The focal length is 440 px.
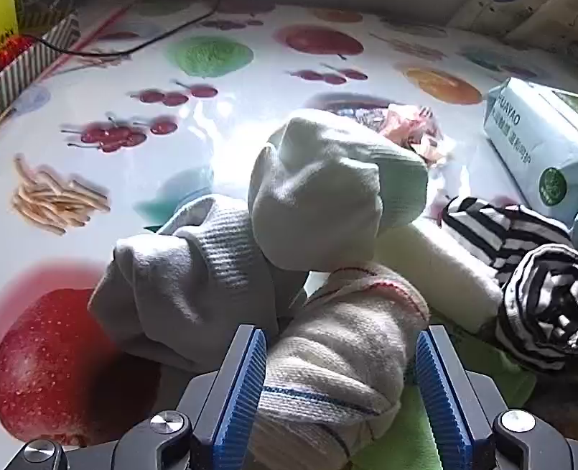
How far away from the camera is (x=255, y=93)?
1.121ft

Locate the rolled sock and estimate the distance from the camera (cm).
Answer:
(333, 391), 12.8 cm

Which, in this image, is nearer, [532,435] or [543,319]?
[532,435]

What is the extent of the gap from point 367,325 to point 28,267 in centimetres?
17.5

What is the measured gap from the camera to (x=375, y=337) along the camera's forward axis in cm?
13.7

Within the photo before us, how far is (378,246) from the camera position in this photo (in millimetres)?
189

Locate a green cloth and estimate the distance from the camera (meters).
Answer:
[401, 452], 0.147 meters

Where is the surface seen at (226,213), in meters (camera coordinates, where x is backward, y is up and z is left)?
(-0.168, 0.008, 0.024)

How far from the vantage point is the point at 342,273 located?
0.162 metres

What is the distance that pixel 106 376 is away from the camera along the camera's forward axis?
16.9 centimetres

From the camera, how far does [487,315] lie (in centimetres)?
16.3

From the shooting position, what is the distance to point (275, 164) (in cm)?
16.3

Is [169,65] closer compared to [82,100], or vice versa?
[82,100]

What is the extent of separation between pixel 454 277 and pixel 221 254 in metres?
0.092

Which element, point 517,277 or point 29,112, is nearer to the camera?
point 517,277

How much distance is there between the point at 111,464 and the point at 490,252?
18.9 cm

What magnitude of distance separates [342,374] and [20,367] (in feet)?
0.469

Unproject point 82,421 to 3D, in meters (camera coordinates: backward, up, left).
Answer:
(-0.154, -0.075, 0.086)

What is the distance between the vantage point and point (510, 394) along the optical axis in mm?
168
